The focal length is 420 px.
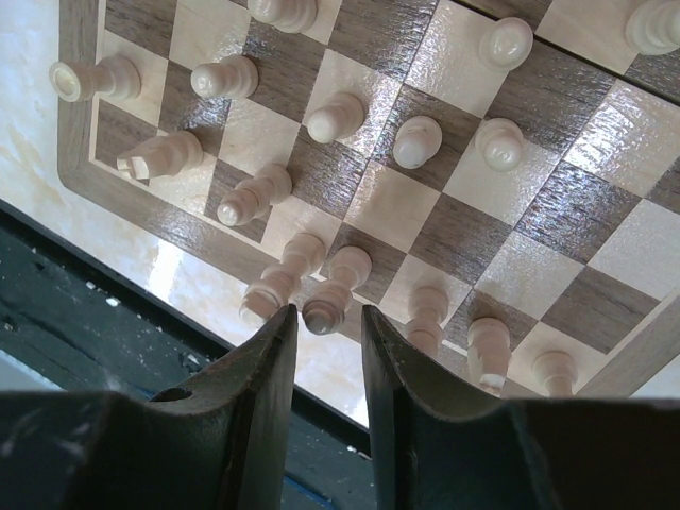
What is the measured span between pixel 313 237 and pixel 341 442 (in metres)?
0.157

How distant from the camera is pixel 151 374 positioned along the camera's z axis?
0.295 meters

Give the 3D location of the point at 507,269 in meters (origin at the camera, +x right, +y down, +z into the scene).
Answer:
(0.067, 0.004, 0.167)

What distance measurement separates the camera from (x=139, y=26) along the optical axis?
0.542 ft

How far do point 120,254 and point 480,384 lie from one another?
22.1 centimetres

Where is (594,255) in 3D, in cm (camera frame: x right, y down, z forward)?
(9.5, -0.1, 15.5)

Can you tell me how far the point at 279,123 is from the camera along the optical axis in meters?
0.167

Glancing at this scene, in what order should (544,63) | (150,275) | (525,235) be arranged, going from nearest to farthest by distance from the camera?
(544,63) < (525,235) < (150,275)

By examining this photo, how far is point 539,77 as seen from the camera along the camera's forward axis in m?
0.135

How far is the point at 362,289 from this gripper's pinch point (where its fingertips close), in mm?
44

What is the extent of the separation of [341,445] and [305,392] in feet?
0.141

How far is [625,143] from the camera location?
13.6cm

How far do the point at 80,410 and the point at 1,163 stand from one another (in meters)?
0.297

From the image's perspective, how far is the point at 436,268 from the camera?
6.90 inches

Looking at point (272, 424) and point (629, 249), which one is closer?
point (272, 424)

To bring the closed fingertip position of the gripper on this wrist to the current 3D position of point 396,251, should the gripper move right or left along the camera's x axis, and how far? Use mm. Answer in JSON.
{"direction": "right", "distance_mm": 28}

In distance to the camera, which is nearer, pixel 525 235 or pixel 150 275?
pixel 525 235

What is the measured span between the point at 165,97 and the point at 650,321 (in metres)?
0.216

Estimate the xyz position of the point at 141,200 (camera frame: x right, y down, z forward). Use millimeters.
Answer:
(-98, -29, 204)

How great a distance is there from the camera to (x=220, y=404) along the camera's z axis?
0.065m

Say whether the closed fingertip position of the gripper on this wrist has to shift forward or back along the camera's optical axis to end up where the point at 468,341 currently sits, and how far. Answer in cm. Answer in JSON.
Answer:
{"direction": "forward", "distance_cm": 3.0}

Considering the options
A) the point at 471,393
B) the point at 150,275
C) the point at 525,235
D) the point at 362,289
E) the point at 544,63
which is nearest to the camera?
the point at 471,393

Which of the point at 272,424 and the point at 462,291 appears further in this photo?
the point at 462,291

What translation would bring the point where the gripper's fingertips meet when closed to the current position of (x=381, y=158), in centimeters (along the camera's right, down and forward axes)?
(2.0, -5.9, 1.2)

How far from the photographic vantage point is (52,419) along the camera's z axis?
3.2 cm

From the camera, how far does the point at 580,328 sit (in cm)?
16.9

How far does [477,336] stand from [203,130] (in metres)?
0.145
